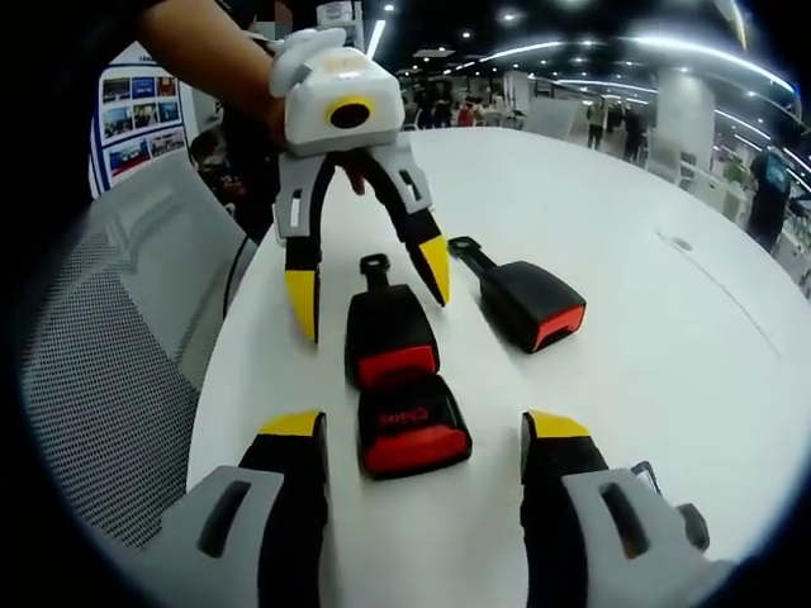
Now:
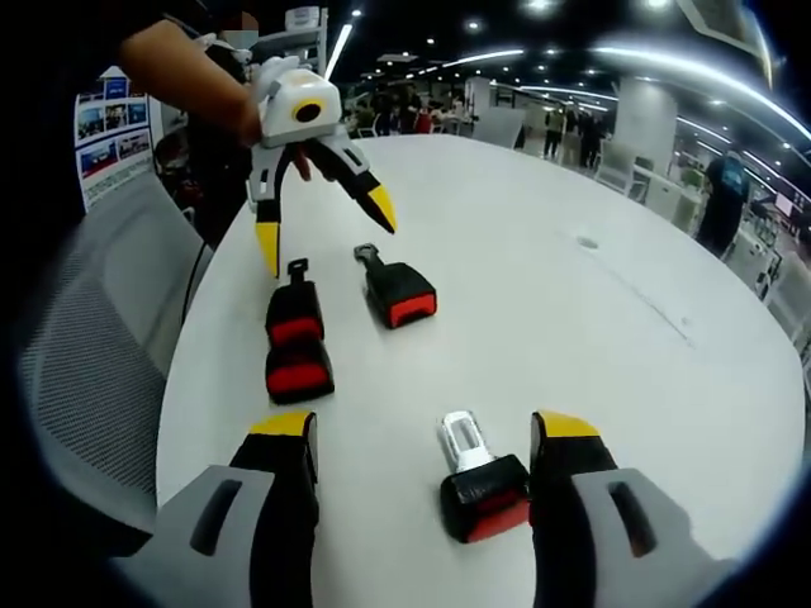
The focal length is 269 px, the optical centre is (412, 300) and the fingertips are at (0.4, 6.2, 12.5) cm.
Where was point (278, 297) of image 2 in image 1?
[355, 305]
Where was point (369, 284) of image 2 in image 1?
[485, 288]
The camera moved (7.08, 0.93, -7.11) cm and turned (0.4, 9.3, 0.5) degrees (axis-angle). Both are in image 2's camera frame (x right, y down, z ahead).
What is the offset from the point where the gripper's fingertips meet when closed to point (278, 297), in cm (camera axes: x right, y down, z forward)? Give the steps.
Match in image 1: (355, 305)
Lens distortion: too large to triangulate
Estimated depth ≈ 24.3 cm
Right of the camera ≈ -13.3 cm
Down from the camera ≈ -0.4 cm
Offset = (right, down, depth) - fingertips = (-13.3, -0.4, 24.3) - (0.4, 6.2, 12.5) = (-13.7, -6.6, 11.8) cm
Is that point where the fingertips would close? no
